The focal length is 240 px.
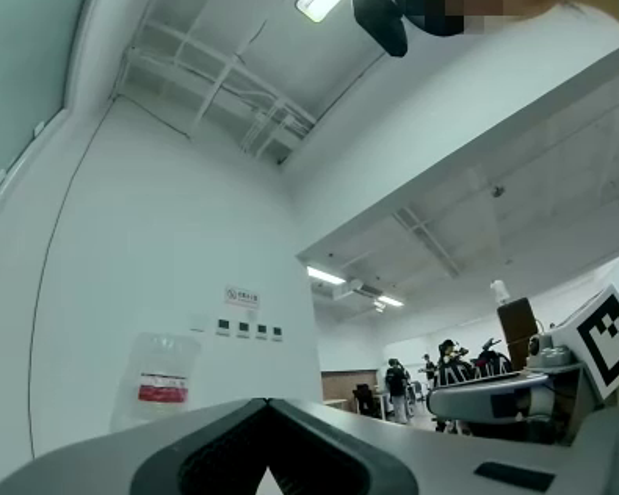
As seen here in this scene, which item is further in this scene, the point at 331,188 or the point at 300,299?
the point at 331,188

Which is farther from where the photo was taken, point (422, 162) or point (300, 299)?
point (300, 299)

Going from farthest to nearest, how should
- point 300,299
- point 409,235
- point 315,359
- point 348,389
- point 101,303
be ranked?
point 348,389 → point 409,235 → point 300,299 → point 315,359 → point 101,303

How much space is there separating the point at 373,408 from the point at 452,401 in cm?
605.8

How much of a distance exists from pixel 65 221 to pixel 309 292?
5.844 ft

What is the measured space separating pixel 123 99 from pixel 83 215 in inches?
49.31

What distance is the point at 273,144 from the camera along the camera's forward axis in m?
2.598

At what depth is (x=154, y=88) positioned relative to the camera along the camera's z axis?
71.16 inches

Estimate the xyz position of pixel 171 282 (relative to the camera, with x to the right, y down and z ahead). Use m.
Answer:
(-0.758, 0.182, 1.157)

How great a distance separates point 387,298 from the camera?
5.523 metres

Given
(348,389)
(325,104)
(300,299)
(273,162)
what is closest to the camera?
(300,299)

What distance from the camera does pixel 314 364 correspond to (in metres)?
1.653

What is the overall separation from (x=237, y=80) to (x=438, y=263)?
5.148 meters

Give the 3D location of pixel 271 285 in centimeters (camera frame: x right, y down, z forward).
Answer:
(-27.6, 28.3, 171.4)

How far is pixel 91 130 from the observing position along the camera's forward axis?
45.47 inches

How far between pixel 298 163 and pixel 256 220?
98.7 centimetres

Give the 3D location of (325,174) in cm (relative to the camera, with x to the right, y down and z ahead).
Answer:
(15.2, -67.9, 220.7)

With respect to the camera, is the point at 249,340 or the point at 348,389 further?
the point at 348,389

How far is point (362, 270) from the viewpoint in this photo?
201.83 inches

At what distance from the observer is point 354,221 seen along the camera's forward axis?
1.807 metres

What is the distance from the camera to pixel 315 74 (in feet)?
7.087

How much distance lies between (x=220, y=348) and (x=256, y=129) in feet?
6.748

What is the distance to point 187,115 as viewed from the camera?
6.483 feet
